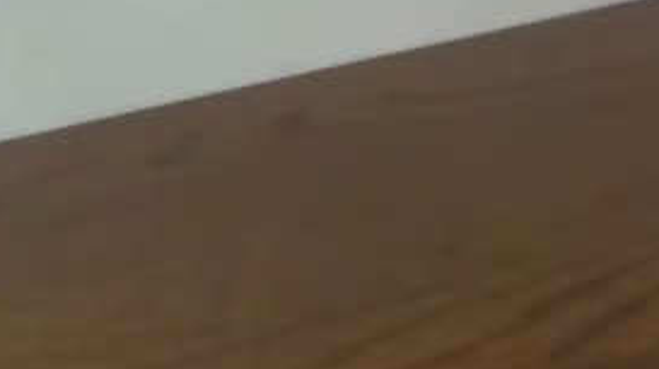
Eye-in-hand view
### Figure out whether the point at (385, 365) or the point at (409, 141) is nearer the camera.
Looks like the point at (385, 365).

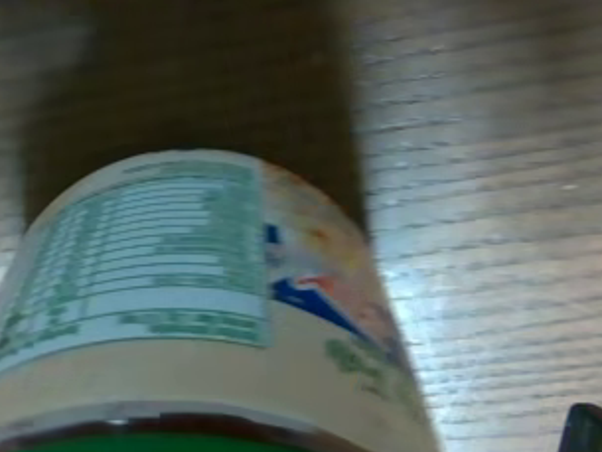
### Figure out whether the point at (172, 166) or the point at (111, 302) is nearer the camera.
Looks like the point at (111, 302).

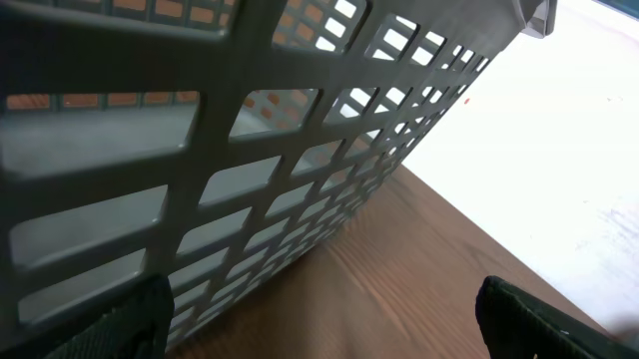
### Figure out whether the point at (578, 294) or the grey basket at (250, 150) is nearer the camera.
Looks like the grey basket at (250, 150).

